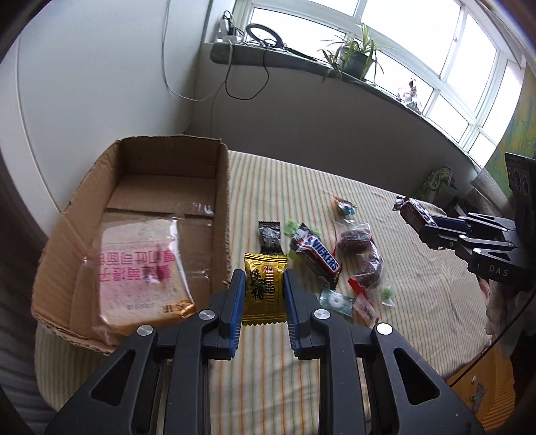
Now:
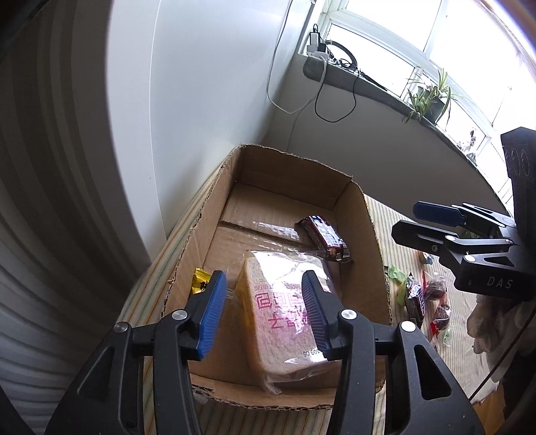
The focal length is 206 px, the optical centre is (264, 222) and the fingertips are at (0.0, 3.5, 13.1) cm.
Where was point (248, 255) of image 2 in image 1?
[107, 227]
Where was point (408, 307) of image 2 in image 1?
[308, 264]
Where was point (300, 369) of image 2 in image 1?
[134, 322]
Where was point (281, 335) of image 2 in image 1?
[122, 291]
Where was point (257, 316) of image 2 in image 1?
[102, 276]
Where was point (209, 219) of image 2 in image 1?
[84, 206]
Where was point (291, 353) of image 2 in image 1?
[127, 307]
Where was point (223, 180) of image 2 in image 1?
[99, 173]
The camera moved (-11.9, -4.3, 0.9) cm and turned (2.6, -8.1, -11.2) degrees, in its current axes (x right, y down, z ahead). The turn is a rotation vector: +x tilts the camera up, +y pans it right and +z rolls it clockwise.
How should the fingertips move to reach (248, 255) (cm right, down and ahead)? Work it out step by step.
Match in image 1: (107, 227)
Lens distortion: too large to triangulate
Depth by eye ≈ 17.3 cm
Right of the camera = (x - centre x) × depth / focal length = (248 - 264) × 17.3 / 206 = -1.3 cm
Down from the camera = (y - centre y) × depth / focal length = (255 - 222) × 17.3 / 206 = 2.8 cm
Offset = (right, down, depth) - fingertips = (-1.3, 2.8, 17.3) - (0.0, 3.5, 13.1) = (-1.3, -0.7, 4.2) cm
Between the fingers? no
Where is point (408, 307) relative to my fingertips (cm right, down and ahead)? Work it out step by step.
Match in image 1: (308, 264)
Lens distortion: too large to triangulate
Depth by eye ≈ 20.0 cm
Right of the camera ≈ 18.5 cm
Down from the camera ≈ 10.9 cm
Offset = (right, down, depth) - fingertips = (18.5, 10.9, 20.0) - (0.0, 3.5, 13.1) = (18.5, 7.4, 6.9) cm
Between the fingers? no
